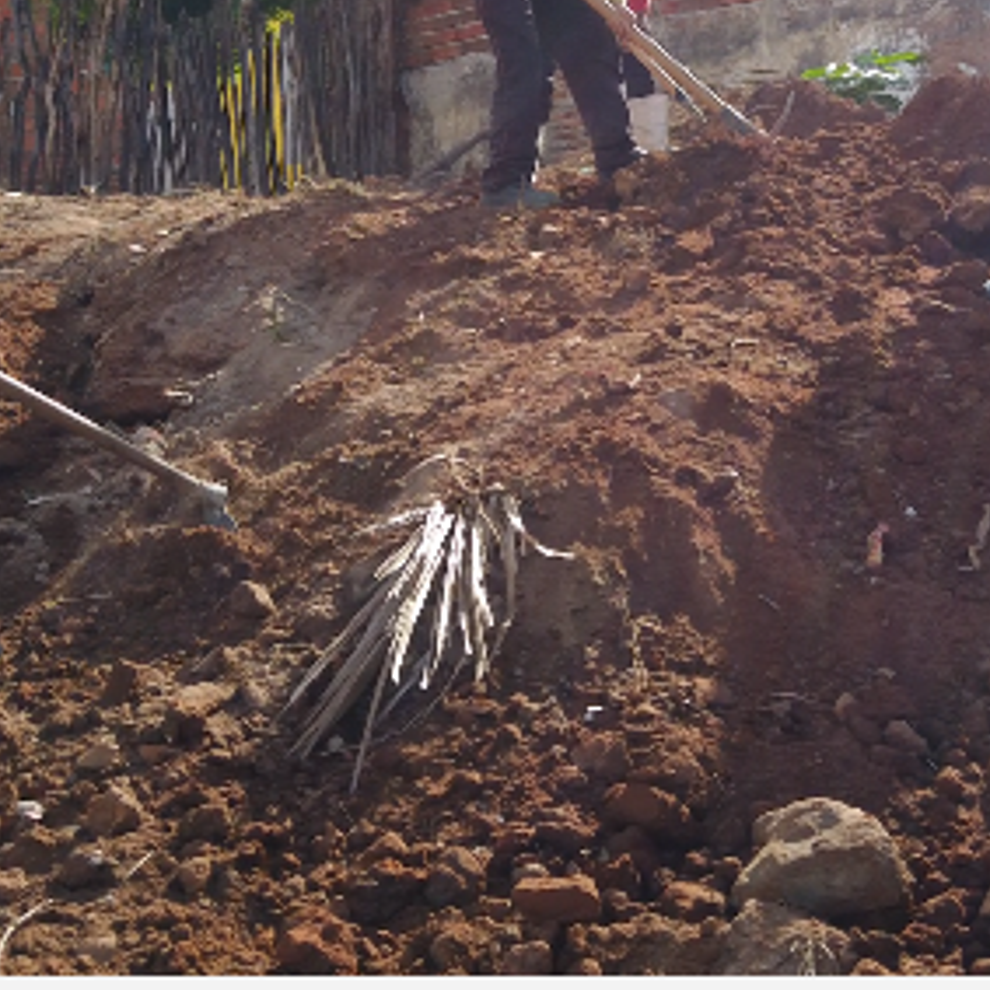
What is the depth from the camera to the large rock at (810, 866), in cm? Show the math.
Edges: (734, 882), (910, 880)
Actual size parallel to the image plane ~ 25.9 cm
Apparent size = sqrt((910 - 734)**2 + (882 - 880)**2) = 176 px
Focal length ~ 1790 px
Distance = focal length * actual size / apparent size = 1790 * 25.9 / 176 = 263.4 cm
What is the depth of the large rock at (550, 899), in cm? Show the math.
Edges: (511, 901), (600, 899)
Actual size parallel to the image plane ~ 13.4 cm
Apparent size = sqrt((600 - 511)**2 + (901 - 899)**2) = 89 px
Distance = focal length * actual size / apparent size = 1790 * 13.4 / 89 = 269.5 cm
